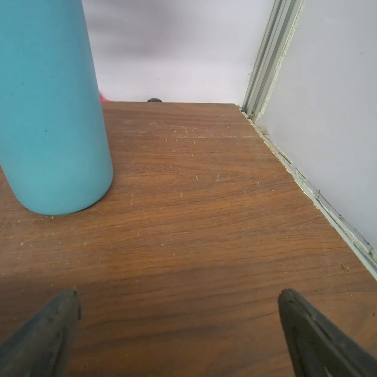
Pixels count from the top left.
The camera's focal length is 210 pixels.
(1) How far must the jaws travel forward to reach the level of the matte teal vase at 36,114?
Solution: ~82 millimetres
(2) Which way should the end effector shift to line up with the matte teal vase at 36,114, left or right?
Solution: left
